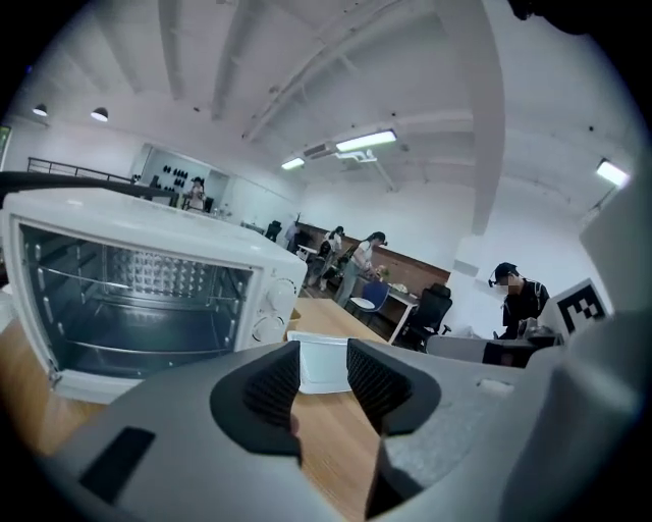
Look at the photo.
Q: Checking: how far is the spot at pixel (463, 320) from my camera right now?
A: ~1.865 metres.
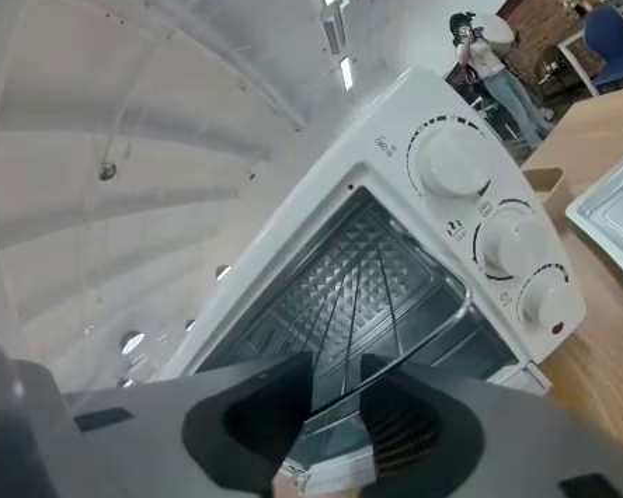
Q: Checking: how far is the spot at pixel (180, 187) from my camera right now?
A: ~3.909 metres.
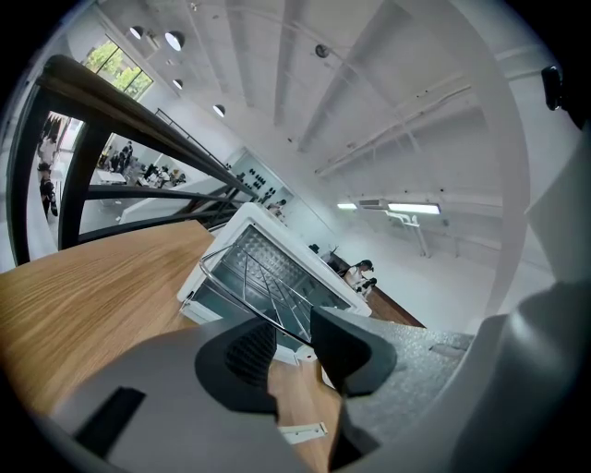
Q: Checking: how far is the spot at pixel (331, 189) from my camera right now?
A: ~5.684 metres.
